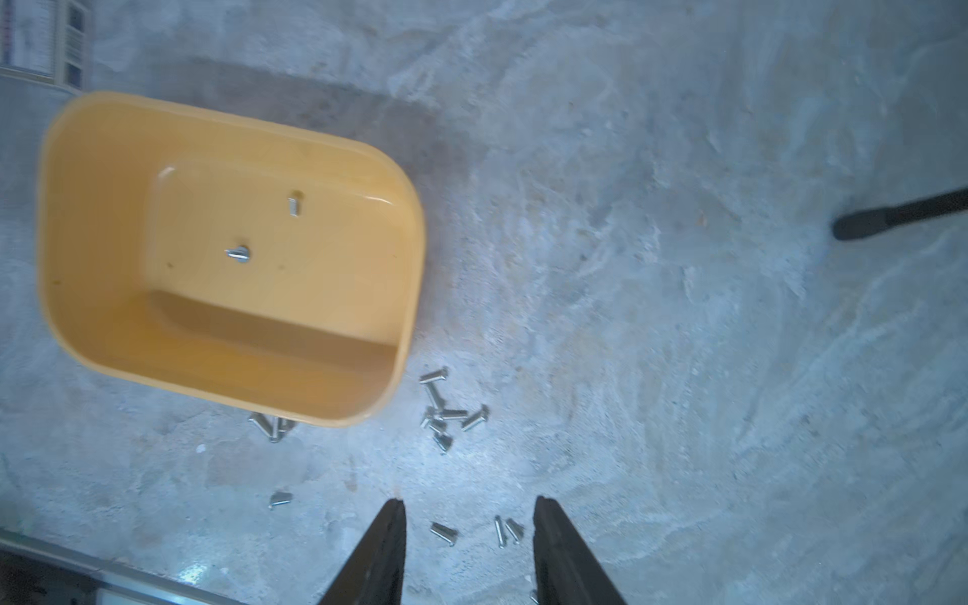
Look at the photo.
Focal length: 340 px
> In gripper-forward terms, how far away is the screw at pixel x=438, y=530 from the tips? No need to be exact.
0.12 m.
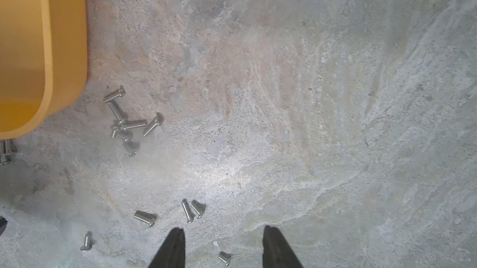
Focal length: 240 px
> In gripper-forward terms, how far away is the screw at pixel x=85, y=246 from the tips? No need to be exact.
0.11 m.
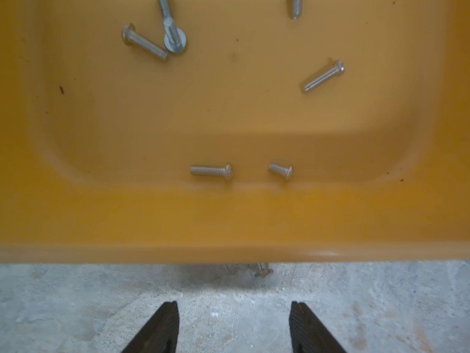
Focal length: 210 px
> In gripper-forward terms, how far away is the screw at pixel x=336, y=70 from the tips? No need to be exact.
0.06 m.
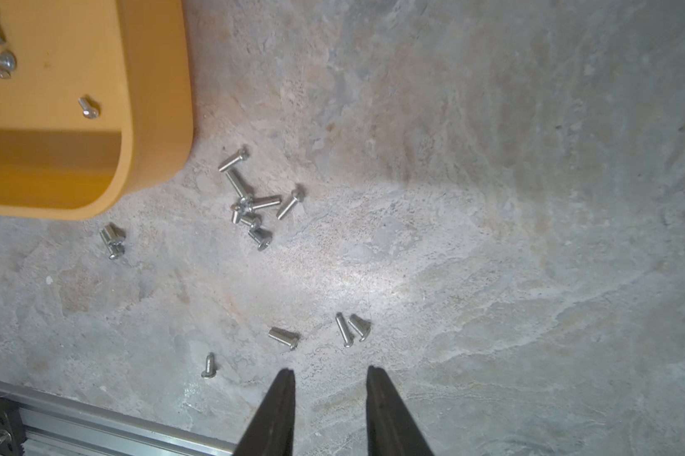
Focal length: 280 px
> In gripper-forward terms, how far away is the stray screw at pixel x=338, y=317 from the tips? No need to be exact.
0.09 m.
